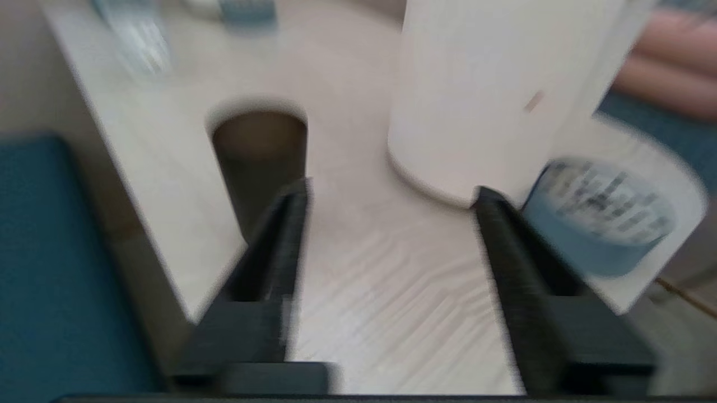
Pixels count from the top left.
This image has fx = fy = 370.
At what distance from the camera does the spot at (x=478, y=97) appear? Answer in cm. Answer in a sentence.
The depth of the spot at (x=478, y=97) is 33.1cm.
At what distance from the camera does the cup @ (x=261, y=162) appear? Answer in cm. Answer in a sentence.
The depth of the cup @ (x=261, y=162) is 29.1cm.
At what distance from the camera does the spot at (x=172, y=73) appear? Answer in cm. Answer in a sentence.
The depth of the spot at (x=172, y=73) is 64.5cm.
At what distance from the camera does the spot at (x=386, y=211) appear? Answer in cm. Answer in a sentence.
The depth of the spot at (x=386, y=211) is 41.2cm.
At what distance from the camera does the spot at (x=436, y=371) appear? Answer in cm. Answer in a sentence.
The depth of the spot at (x=436, y=371) is 28.0cm.
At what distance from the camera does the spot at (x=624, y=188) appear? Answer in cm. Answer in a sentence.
The depth of the spot at (x=624, y=188) is 39.3cm.
